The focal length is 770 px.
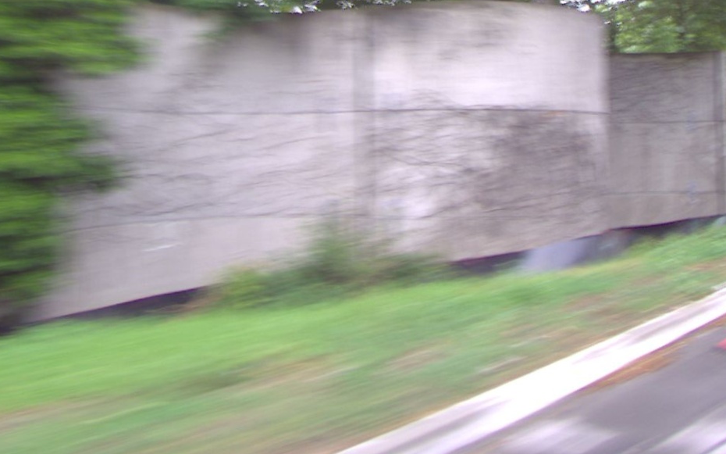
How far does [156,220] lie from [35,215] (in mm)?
3498

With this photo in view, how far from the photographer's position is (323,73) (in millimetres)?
11594

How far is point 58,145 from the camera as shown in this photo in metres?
7.56

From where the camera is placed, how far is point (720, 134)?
17.0 m

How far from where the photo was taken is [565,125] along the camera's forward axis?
11.5 m

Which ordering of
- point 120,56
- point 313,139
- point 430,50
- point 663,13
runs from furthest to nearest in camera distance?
point 663,13
point 313,139
point 430,50
point 120,56

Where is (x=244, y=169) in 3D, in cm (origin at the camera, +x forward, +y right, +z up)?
(1167, -180, 84)

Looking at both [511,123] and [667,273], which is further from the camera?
[511,123]

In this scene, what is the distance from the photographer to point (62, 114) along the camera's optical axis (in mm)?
7630

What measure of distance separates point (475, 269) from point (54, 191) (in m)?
5.62

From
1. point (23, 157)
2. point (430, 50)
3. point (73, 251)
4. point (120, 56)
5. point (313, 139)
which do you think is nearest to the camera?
point (23, 157)

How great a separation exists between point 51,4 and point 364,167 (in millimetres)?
4861

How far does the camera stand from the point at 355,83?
11470mm

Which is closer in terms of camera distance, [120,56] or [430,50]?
[120,56]

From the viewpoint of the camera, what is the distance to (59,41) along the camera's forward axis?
24.3 ft

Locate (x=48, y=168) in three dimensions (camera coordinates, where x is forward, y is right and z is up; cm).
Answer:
(749, -308, 55)

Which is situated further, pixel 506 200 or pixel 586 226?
pixel 586 226

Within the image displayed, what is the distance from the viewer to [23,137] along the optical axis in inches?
300

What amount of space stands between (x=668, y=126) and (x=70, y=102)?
1297 centimetres

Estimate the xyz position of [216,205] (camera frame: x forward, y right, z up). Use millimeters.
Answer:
(11554, -2194, 314)

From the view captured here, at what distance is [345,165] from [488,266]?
254 centimetres

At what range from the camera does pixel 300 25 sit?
38.0ft

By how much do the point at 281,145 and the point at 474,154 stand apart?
2.92 meters
